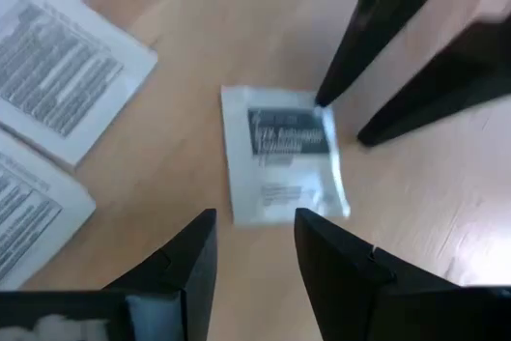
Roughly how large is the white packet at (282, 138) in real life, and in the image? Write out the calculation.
Real span: about 5.6 cm
Edges: (278, 90), (291, 220)
Apparent span = sqrt((291 - 278)^2 + (220 - 90)^2) = 131 px
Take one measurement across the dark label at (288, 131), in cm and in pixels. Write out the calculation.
Real span: about 2.0 cm
Edges: (288, 109), (288, 153)
Apparent span = 153 - 109 = 44 px
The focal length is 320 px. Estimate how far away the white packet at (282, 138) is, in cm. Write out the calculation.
Depth = focal length * real span / apparent span = 320 * 5.6 / 131 = 13.7 cm
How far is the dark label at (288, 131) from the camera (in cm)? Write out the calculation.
Depth = focal length * real span / apparent span = 320 * 2.0 / 44 = 14.5 cm
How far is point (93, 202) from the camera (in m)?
0.106
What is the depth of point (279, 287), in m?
0.121
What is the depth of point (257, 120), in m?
0.131
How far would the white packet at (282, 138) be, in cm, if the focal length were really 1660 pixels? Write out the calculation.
Depth = focal length * real span / apparent span = 1660 * 5.6 / 131 = 71.0 cm
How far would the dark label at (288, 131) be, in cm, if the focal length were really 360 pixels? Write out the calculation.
Depth = focal length * real span / apparent span = 360 * 2.0 / 44 = 16.4 cm
